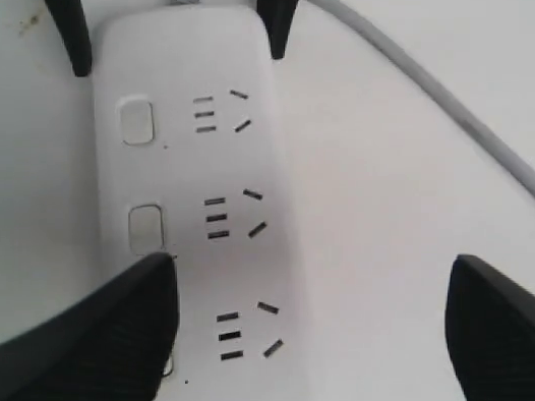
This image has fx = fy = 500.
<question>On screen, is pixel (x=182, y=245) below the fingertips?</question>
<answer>No.</answer>
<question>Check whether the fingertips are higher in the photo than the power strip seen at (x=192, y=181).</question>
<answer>No.</answer>
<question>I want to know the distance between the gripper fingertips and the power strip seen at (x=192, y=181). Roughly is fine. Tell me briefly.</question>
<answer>The power strip lies roughly 3in from the fingertips.</answer>
